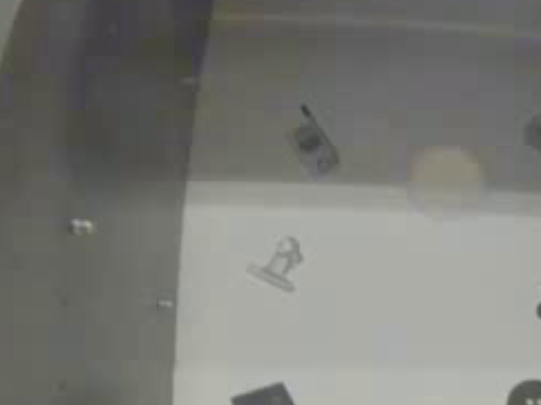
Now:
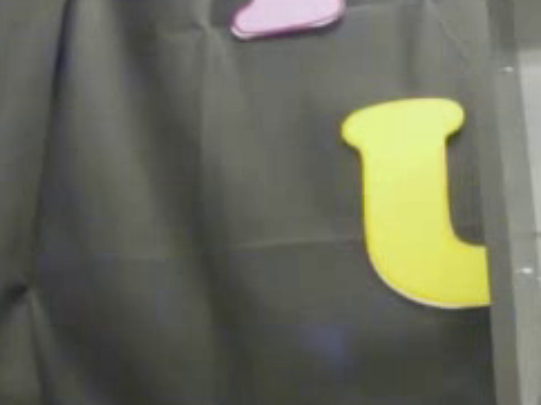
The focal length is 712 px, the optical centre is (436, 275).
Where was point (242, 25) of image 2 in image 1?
out of view
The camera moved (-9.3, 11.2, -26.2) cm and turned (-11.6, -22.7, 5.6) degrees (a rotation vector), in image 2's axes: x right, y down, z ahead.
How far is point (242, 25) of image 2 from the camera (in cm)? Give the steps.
Match in image 1: out of view, so can't triangulate
Depth: about 106.8 cm
